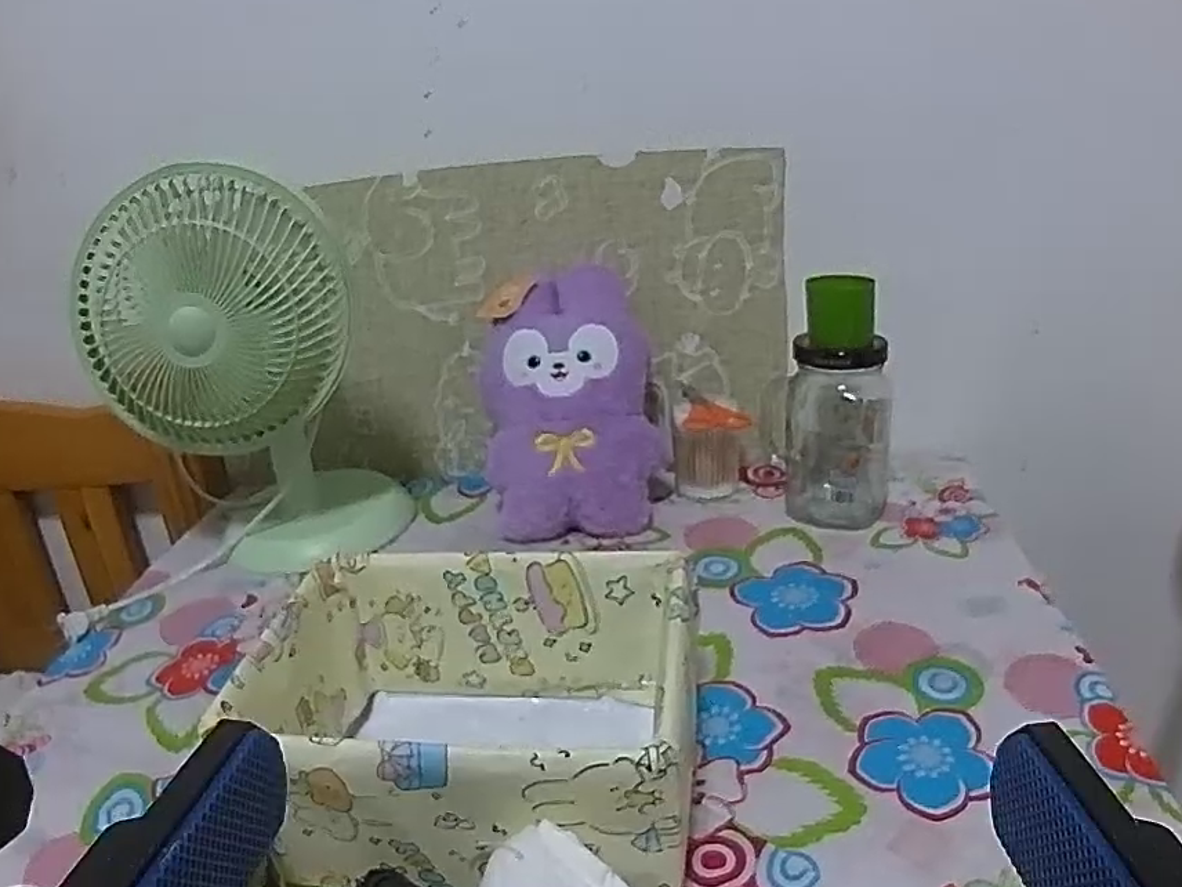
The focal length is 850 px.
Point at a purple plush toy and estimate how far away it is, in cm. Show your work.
Pixel: (577, 453)
Edge pixels: (486, 409), (644, 397)
Span in the image = √((644 − 486)² + (409 − 397)²) = 158 px
Actual span ≈ 12.5 cm
Depth = focal length × actual span ÷ span in the image = 850 × 12.5 ÷ 158 = 67.2 cm
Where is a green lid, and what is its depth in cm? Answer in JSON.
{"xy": [838, 303], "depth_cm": 58.4}
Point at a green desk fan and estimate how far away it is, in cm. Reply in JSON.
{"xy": [210, 322], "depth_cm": 50.7}
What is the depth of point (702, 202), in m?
0.69
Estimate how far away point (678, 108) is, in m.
0.66
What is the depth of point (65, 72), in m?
0.64
